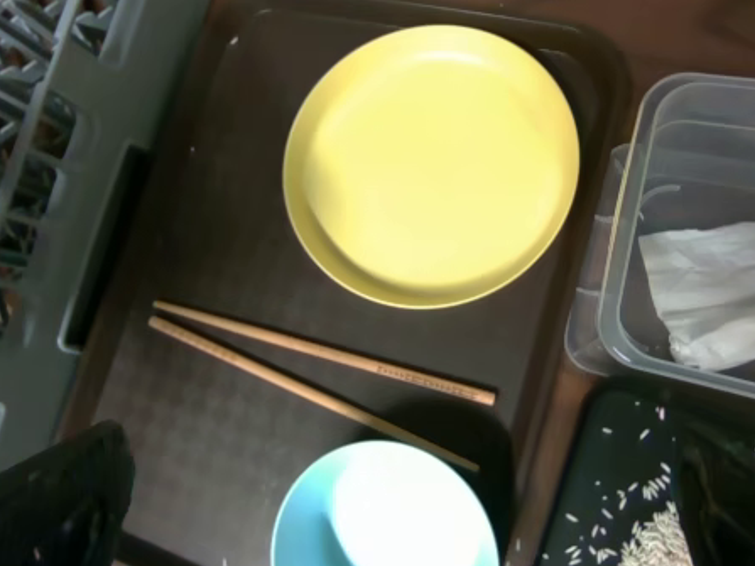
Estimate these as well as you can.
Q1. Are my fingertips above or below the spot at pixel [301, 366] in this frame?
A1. below

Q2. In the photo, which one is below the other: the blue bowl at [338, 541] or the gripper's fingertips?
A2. the blue bowl at [338, 541]

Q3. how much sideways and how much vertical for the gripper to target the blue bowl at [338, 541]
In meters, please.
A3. left by 0.035 metres; down by 0.211 metres

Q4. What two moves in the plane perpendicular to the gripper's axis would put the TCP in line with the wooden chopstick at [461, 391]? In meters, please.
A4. right by 0.039 metres; down by 0.132 metres

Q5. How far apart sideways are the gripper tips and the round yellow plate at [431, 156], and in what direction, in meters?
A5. right by 0.022 metres

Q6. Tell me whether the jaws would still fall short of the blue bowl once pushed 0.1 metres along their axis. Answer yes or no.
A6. yes

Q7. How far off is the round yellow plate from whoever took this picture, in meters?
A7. 0.361 metres

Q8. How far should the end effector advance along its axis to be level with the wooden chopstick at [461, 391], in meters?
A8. 0.200 metres

